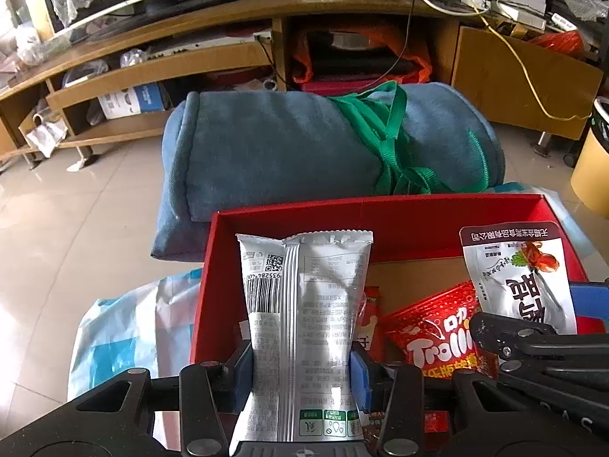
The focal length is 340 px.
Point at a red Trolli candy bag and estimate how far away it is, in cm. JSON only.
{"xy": [430, 330], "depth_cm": 22.5}
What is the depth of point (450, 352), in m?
0.209
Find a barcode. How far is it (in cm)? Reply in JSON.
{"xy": [261, 287], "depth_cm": 15.1}
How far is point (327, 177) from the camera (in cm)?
28.0
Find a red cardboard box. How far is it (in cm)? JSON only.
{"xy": [415, 255], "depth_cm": 28.7}
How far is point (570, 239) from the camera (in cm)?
28.5
